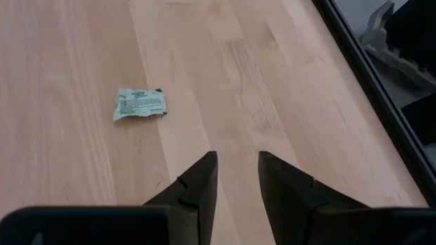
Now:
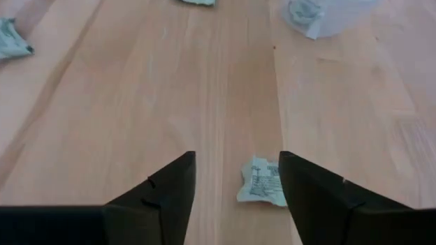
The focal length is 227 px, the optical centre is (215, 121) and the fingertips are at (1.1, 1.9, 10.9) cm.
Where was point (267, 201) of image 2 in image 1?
[134, 115]
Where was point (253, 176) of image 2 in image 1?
[121, 101]
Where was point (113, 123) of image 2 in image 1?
out of view
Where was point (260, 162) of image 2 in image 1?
[126, 92]
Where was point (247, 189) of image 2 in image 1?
[118, 110]
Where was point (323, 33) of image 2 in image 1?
out of view
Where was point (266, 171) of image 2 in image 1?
[131, 96]
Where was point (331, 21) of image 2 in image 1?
out of view
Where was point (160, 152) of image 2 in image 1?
[43, 104]
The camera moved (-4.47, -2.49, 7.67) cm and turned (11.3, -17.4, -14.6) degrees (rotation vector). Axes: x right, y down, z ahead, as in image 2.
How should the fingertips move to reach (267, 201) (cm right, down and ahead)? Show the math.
Match in image 1: (134, 115)
Lens distortion: small
With the camera's turn undone = (134, 115) rotated by (-11.3, 17.4, 14.6) degrees = (204, 148)
Disparity in x = 204 - 267 = -63 px
Pixels from centre = 204 - 215 = -11 px
Depth = (focal length * move right - pixels from centre * move ahead) / disparity = (227 * (-4.47) - (-11) * 7.67) / (-63) = (-1014.69 - (-84.37)) / (-63) = -930.32 / (-63) = 14.8 cm
Right of the camera = (x - centre x) * depth / focal length = (267 - 215) * 14.8 / 227 = 3.4 cm
Down from the camera = (y - centre y) * depth / focal length = (201 - 121) * 14.8 / 227 = 5.2 cm
Offset = (right, down, depth) - fingertips = (3.4, 5.2, 14.8) - (1.1, 1.9, 10.9) = (2.3, 3.3, 3.9) cm
Between the fingers? no
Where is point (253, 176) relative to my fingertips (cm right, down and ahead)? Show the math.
Match in image 1: (121, 101)
Lens distortion: small
With the camera's turn undone = (121, 101) rotated by (-11.3, 17.4, 14.6) degrees = (196, 133)
Disparity in x = 196 - 253 = -57 px
Pixels from centre = 196 - 215 = -19 px
Depth = (focal length * move right - pixels from centre * move ahead) / disparity = (227 * (-4.47) - (-19) * 7.67) / (-57) = (-1014.69 - (-145.73)) / (-57) = -868.96 / (-57) = 15.2 cm
Right of the camera = (x - centre x) * depth / focal length = (253 - 215) * 15.2 / 227 = 2.5 cm
Down from the camera = (y - centre y) * depth / focal length = (176 - 121) * 15.2 / 227 = 3.7 cm
Offset = (right, down, depth) - fingertips = (2.5, 3.7, 15.2) - (1.1, 1.9, 10.9) = (1.4, 1.8, 4.3) cm
Between the fingers? no
